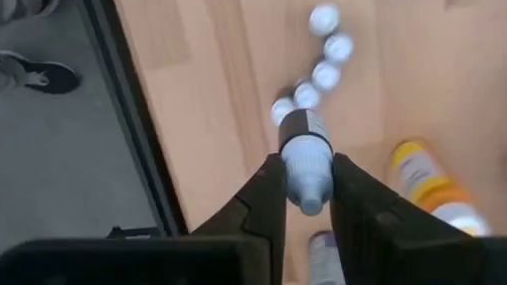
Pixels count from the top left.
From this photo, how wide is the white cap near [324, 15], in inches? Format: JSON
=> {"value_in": 0.7}
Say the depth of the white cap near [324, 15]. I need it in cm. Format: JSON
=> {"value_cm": 19.9}
